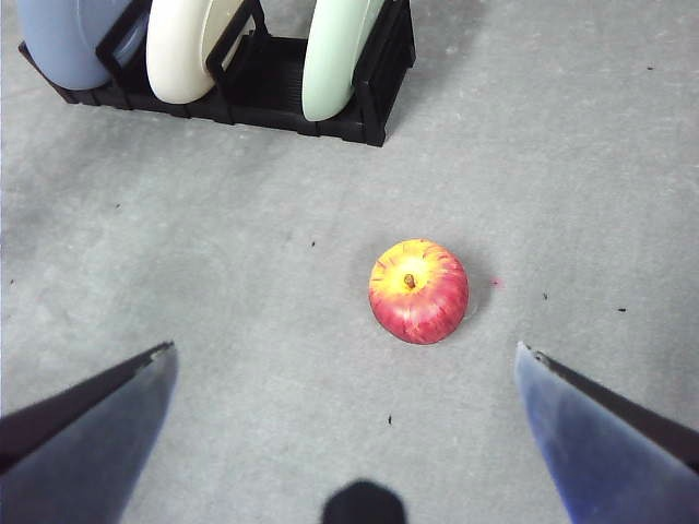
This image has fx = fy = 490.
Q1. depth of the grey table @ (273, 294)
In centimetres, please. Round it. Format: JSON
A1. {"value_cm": 42}

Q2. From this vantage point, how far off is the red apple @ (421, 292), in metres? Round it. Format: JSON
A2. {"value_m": 0.33}

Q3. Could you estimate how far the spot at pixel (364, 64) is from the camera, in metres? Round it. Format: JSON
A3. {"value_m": 0.41}

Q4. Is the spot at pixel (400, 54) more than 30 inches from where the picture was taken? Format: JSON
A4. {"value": false}

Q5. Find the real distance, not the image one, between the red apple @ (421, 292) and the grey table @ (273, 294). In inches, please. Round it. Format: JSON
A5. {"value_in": 6}

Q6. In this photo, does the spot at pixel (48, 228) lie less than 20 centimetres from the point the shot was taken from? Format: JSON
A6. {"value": false}

